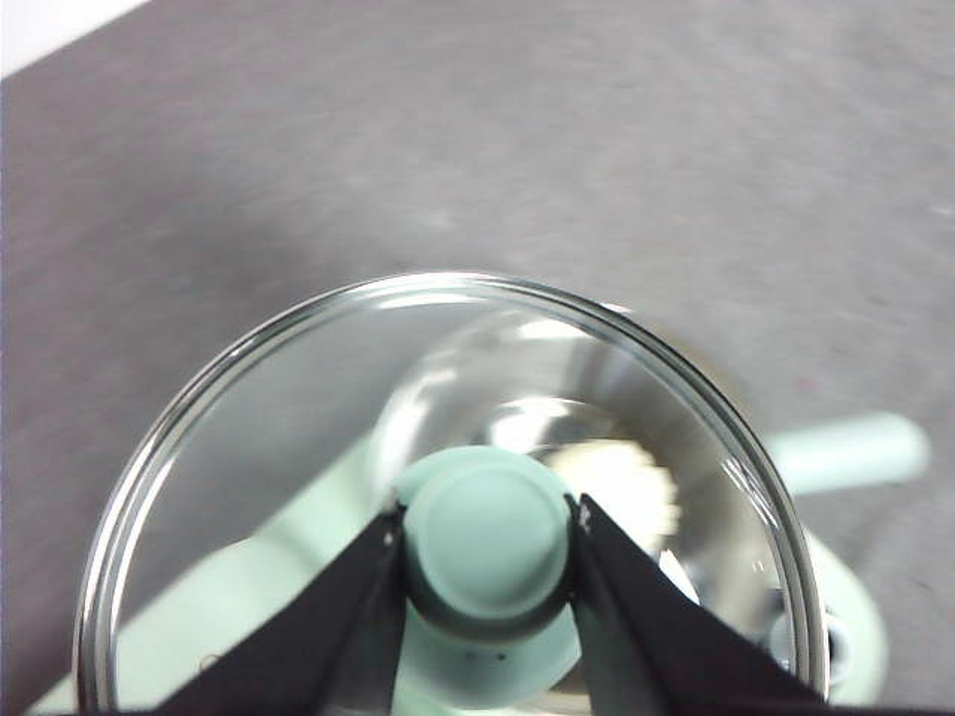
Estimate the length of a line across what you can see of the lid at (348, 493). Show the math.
Real size ≈ 15.2 cm
Edges: (112, 496), (783, 490)
Apparent size = √((783 − 112)² + (496 − 490)²) = 671 px
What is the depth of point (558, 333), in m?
0.188
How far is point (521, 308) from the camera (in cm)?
18.5
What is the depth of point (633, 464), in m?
0.196
